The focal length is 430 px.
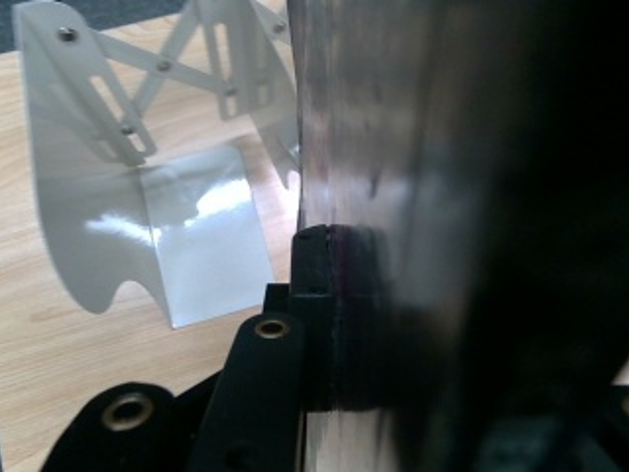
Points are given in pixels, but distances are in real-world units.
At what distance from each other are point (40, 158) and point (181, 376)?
0.193 metres

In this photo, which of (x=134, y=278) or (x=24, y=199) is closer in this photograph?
(x=134, y=278)

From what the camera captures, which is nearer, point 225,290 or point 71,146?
point 71,146

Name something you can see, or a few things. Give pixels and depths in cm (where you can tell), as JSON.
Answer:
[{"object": "rack", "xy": [150, 197], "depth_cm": 34.0}, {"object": "glossy magazine", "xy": [476, 197]}]

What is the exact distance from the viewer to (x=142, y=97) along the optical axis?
272mm

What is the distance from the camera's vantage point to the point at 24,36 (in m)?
0.188

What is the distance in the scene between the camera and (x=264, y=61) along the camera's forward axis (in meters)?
0.267

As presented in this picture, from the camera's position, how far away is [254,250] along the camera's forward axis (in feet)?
1.106

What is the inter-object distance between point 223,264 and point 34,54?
18.4cm

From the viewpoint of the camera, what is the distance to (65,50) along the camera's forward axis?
21.2 cm

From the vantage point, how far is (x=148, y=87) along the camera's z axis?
265 millimetres

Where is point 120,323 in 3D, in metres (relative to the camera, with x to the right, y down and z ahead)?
(-0.146, 0.066, 0.315)

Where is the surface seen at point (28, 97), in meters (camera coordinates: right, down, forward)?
(-0.124, -0.060, 0.179)

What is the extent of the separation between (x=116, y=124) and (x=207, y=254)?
11.4cm

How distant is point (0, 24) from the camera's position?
1.072 metres

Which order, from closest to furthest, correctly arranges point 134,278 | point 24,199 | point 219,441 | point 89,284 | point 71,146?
point 219,441, point 89,284, point 71,146, point 134,278, point 24,199

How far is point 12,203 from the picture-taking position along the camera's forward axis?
1.083 ft
